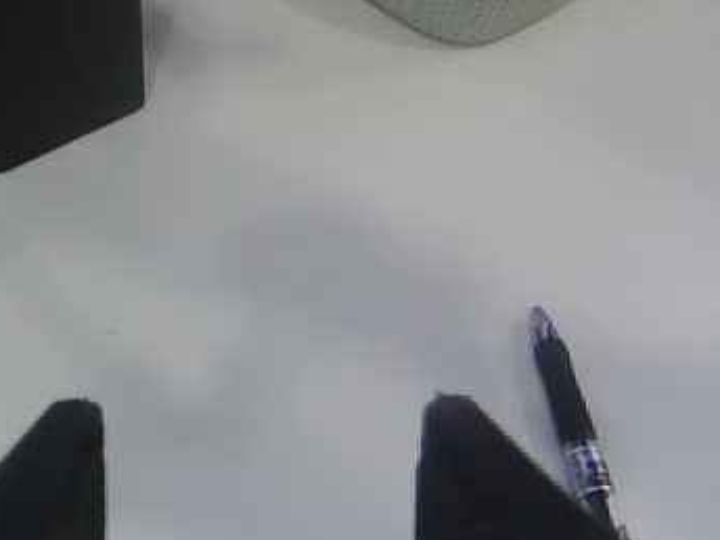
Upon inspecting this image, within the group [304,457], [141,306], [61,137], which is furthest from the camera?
[61,137]

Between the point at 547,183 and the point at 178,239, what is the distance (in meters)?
0.16

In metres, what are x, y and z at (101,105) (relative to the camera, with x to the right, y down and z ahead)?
(-0.107, -0.068, 0.417)

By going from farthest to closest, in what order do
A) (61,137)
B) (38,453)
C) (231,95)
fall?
(231,95)
(61,137)
(38,453)

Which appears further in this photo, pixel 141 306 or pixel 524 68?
pixel 524 68

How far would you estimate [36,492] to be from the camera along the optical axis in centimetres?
9.3

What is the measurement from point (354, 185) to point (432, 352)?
0.08m

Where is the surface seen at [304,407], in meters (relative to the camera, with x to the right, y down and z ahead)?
(-0.019, 0.047, 0.359)

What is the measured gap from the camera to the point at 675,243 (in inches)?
16.86

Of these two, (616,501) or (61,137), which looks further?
(61,137)

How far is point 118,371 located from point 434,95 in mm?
198

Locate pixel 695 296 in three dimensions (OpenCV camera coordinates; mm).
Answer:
(126, 9, 413)

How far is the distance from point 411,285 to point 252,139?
0.10 meters

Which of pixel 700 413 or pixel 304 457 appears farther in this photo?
pixel 700 413

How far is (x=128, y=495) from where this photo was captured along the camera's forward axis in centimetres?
33.1

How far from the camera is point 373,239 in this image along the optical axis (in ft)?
1.35

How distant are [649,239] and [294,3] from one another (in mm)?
200

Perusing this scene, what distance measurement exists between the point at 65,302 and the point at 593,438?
190 mm

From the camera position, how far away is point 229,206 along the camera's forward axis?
411 mm

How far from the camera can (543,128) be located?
18.18 inches

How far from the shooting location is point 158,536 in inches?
12.76

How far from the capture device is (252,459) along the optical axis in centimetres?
34.5

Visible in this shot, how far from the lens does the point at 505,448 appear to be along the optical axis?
106 mm
